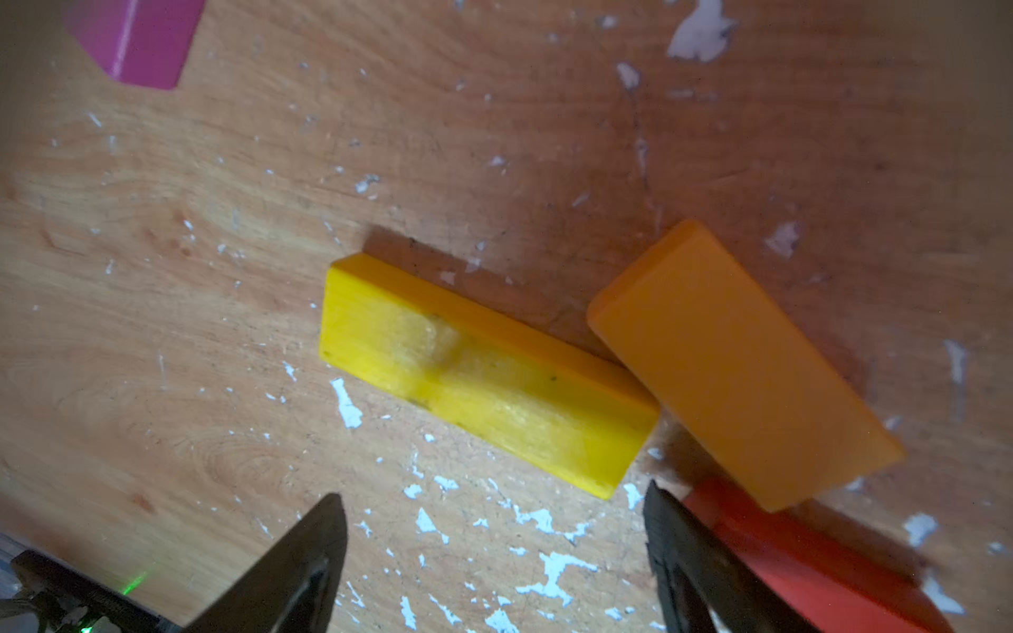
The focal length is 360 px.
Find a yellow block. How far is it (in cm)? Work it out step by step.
Location: (546, 401)
Opposite edges: (325, 291), (640, 447)
Apparent span = sqrt((640 - 325)^2 + (447 - 291)^2) = 352 px
True span ≈ 9.0 cm
Depth = focal length * true span / apparent span = 360 * 9.0 / 352 = 9.2 cm
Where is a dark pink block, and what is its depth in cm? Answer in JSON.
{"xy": [135, 36], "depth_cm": 9.0}
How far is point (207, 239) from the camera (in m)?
0.125
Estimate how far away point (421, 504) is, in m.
0.139
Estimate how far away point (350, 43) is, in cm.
8.9
